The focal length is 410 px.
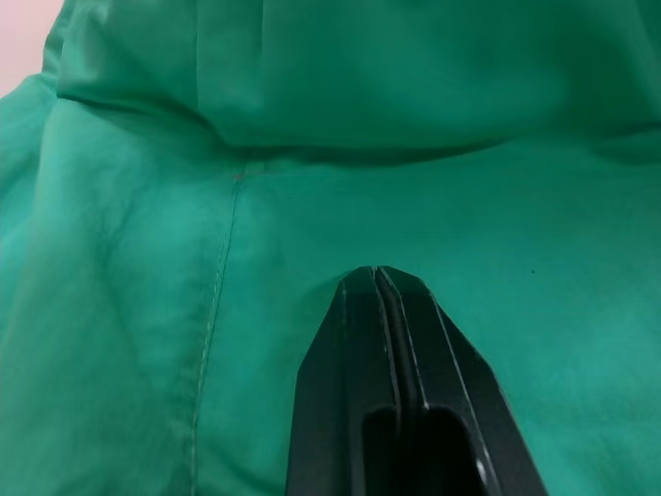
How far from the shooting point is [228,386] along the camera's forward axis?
0.083m

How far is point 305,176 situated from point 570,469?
9.0cm

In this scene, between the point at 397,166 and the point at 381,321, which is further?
the point at 397,166

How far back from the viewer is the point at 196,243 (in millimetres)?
103

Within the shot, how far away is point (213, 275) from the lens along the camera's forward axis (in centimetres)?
9.9

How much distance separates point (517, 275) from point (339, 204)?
0.160 ft

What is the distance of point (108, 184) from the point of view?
0.107 meters

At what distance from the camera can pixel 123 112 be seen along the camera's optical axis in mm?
122

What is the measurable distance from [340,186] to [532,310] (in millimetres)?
58

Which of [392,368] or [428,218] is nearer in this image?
[392,368]

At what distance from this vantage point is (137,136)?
0.385ft

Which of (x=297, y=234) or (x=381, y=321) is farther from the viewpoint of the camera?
(x=297, y=234)

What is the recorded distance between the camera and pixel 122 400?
78 millimetres

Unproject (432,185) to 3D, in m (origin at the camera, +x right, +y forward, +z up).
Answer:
(0.028, 0.112, 0.017)

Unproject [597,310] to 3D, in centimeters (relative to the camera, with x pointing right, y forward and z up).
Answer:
(6.2, 9.3, -1.5)

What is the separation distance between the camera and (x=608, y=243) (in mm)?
102

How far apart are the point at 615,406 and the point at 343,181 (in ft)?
0.265

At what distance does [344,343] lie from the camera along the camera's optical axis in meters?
0.066

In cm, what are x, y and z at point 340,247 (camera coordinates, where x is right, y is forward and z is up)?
(0.3, 10.5, 0.0)

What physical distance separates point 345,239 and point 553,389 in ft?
0.188

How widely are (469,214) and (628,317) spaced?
43 millimetres
